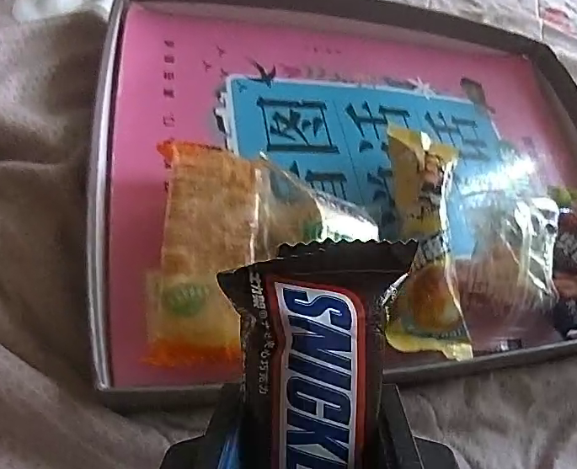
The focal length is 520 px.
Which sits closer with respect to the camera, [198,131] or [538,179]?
[198,131]

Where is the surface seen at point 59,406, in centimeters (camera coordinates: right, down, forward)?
(-7.2, 5.2, 14.4)

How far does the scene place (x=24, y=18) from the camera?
0.246 metres

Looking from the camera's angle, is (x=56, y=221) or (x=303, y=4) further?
(x=303, y=4)

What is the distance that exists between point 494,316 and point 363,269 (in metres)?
0.126

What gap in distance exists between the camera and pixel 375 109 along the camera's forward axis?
28.2 centimetres

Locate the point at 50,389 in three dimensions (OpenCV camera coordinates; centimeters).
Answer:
(-7.5, 4.7, 14.6)

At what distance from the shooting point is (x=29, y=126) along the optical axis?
7.57 inches

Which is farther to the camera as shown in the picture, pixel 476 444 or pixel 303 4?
pixel 303 4

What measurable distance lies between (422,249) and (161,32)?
18.4 centimetres

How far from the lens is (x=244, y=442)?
0.102 m

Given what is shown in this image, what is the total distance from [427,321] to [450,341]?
0.047 feet

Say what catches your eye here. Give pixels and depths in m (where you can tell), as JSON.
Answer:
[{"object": "yellow packet", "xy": [427, 229]}, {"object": "shallow grey box", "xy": [102, 161], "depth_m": 0.198}, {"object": "orange cracker pack", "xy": [208, 253], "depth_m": 0.183}]

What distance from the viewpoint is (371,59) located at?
308mm

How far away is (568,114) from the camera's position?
0.323 meters

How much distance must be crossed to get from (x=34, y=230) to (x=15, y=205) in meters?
0.014

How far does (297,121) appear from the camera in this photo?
263 mm

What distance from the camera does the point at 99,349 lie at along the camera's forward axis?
155mm
